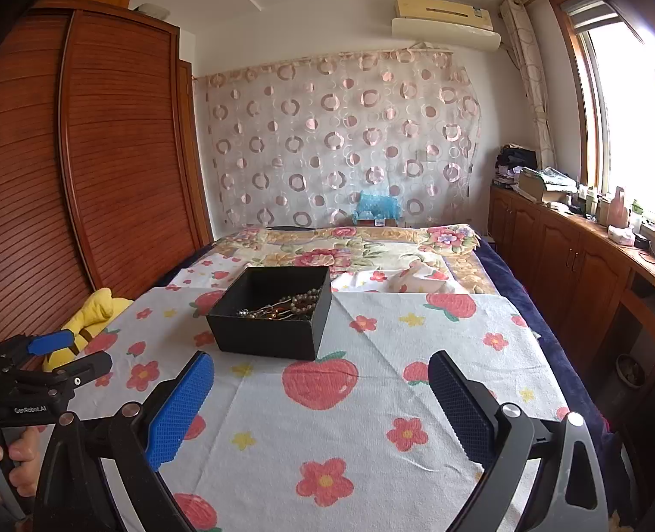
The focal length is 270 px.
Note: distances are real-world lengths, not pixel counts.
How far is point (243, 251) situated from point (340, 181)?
112.7 cm

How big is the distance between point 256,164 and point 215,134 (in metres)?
0.504

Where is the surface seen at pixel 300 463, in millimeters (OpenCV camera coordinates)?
(-21, 163, 174)

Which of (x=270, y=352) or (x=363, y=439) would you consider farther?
(x=270, y=352)

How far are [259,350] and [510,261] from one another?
6.452 feet

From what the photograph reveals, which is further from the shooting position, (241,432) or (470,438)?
(241,432)

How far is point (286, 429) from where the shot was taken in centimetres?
20.7

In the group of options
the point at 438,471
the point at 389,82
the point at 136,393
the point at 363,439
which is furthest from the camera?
the point at 389,82

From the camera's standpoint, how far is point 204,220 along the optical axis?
2282mm

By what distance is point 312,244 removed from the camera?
141.2 cm

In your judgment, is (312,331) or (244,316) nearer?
(312,331)

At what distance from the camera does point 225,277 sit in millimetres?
1042

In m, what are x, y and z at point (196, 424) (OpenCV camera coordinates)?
(-0.131, 0.156, 0.207)

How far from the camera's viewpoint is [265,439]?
0.647ft

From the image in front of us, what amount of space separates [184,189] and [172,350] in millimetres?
1211

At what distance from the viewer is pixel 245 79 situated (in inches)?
70.13

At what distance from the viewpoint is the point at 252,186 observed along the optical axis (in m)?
2.191

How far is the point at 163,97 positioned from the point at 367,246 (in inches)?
52.83

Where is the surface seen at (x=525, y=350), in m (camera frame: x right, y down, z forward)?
(0.248, 0.101, 0.251)

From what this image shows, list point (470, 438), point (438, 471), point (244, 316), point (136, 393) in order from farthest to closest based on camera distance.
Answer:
point (244, 316) > point (136, 393) > point (438, 471) > point (470, 438)

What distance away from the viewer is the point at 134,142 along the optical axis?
84.7 centimetres

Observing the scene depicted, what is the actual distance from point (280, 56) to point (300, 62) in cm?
18.9

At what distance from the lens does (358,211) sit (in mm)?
2131
